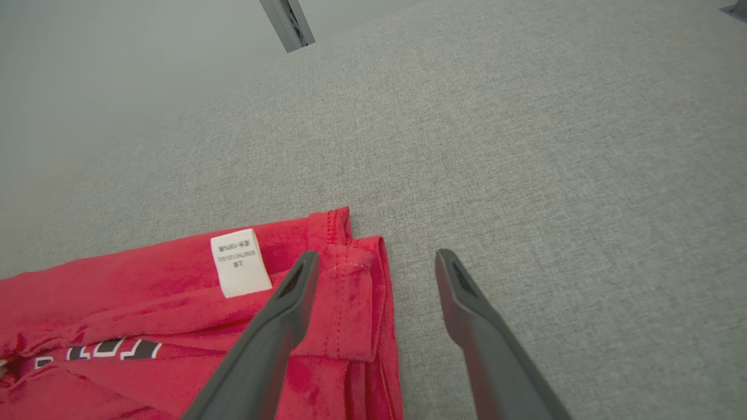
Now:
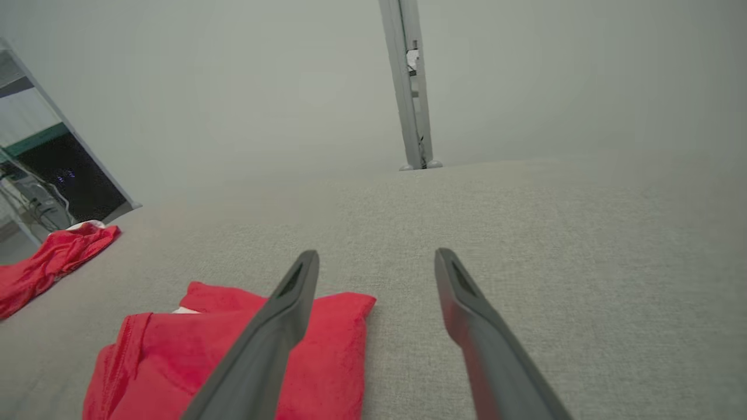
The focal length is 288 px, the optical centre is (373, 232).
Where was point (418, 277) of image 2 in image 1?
[266, 165]
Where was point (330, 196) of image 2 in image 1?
[179, 111]
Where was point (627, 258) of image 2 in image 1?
[482, 79]
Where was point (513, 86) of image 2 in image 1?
out of view
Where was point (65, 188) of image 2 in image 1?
out of view
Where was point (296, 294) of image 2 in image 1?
on the gripper
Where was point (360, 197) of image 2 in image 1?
[212, 101]
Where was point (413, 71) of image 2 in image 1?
out of view
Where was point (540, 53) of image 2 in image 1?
out of view
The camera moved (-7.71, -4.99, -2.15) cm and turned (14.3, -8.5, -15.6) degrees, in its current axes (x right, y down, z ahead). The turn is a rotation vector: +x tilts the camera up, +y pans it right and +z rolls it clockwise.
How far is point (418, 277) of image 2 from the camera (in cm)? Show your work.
Match in image 1: (266, 165)
Lens distortion: small
Without the rotation = (266, 165) rotated by (-14.3, 8.5, 15.6) degrees = (326, 220)
Disparity in x = 326 − 418 = -92 px
Pixels from centre = 326 − 373 = -47 px
Depth = (focal length × move right − pixels from centre × move ahead) / disparity = (288 × (-7.71) − (-47) × (-2.15)) / (-92) = (-2220.48 − 101.05) / (-92) = -2321.53 / (-92) = 25.2 cm
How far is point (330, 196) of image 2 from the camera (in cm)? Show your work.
Match in image 1: (179, 111)
Lens distortion: small
Without the rotation = (179, 111) rotated by (-14.3, 8.5, 15.6) degrees = (272, 159)
Disparity in x = 272 − 330 = -58 px
Pixels from centre = 272 − 373 = -101 px
Depth = (focal length × move right − pixels from centre × move ahead) / disparity = (288 × (-7.71) − (-101) × (-2.15)) / (-58) = (-2220.48 − 217.15) / (-58) = -2437.63 / (-58) = 42.0 cm
